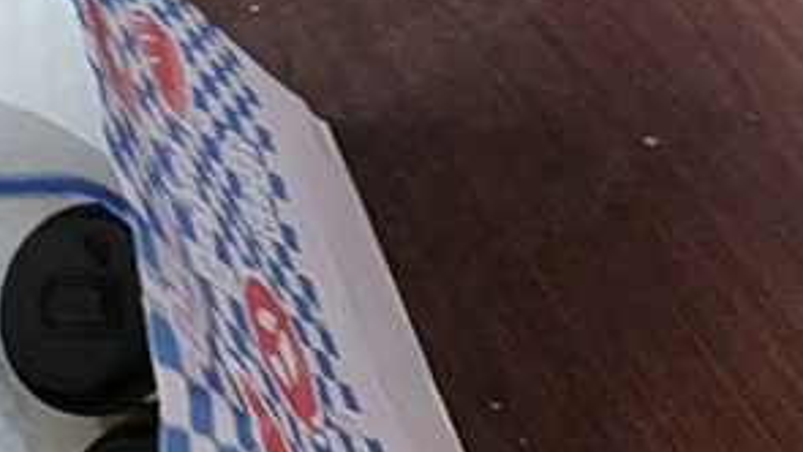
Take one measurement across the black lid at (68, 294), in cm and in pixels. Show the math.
True span ≈ 8.4 cm
Edges: (57, 215), (85, 412)
Span in pixels = √((85 − 57)² + (412 − 215)²) = 199 px
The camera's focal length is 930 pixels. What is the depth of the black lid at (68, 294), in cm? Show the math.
Distance = focal length × true span / span in pixels = 930 × 8.4 / 199 = 39.3 cm
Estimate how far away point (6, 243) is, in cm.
39.9
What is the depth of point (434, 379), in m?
0.44
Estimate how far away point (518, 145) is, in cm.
46.0
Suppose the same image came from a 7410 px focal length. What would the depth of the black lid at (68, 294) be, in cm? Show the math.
Distance = focal length × true span / span in pixels = 7410 × 8.4 / 199 = 312.8 cm
